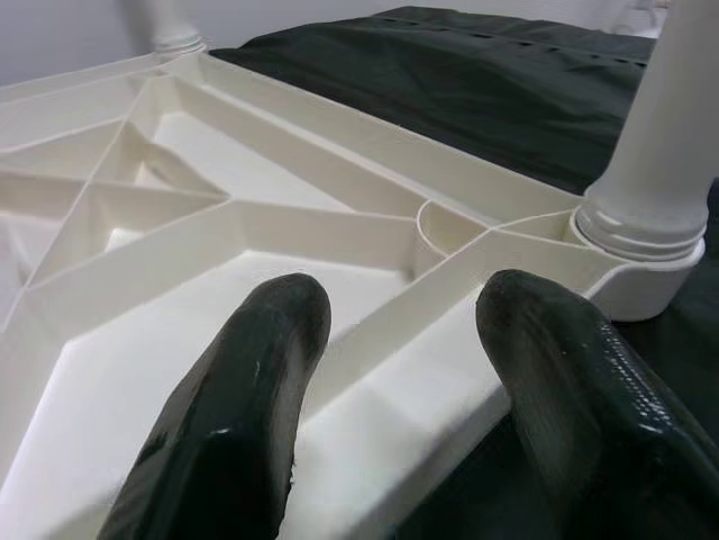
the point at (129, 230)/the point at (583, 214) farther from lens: the point at (129, 230)
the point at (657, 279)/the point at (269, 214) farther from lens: the point at (269, 214)
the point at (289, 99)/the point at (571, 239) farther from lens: the point at (289, 99)
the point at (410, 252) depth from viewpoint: 20.7 centimetres
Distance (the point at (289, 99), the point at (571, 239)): 24.4 centimetres
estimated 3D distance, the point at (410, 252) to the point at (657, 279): 10.1 centimetres
